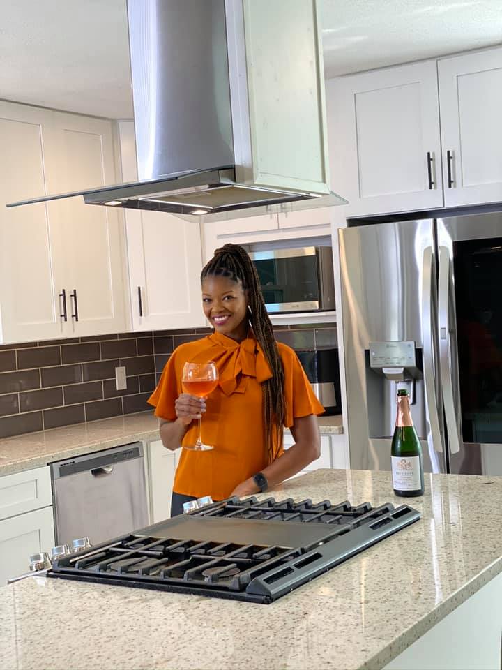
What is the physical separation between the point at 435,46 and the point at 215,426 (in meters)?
1.90

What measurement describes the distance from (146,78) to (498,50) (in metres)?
1.95

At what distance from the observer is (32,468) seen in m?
3.42

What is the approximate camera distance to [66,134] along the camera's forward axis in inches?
157

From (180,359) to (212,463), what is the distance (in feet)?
1.09

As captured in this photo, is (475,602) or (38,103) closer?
(475,602)

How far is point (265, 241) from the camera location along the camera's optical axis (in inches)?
162

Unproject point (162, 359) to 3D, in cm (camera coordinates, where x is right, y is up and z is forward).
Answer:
(-51, -14, 493)

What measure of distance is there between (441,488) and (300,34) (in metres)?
1.20

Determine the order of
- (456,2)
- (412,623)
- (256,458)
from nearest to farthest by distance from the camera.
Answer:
1. (412,623)
2. (256,458)
3. (456,2)

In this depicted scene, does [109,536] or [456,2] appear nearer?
[456,2]

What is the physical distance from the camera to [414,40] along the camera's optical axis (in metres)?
3.28

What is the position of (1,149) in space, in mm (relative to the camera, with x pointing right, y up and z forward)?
(-1064, 790, 3676)

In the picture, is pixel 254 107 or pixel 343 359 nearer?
pixel 254 107

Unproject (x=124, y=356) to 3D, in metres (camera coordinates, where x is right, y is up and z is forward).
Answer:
(-0.70, -0.12, 4.76)

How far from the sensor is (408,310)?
3.51 m

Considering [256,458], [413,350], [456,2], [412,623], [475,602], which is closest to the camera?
[412,623]

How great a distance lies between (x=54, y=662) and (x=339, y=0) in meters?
2.19

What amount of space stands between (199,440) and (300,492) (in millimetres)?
305

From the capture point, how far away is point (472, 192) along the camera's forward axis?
3.50 meters

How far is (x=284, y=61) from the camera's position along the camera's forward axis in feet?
6.61

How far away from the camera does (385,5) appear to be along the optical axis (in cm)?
282

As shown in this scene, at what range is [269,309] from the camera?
4047 millimetres
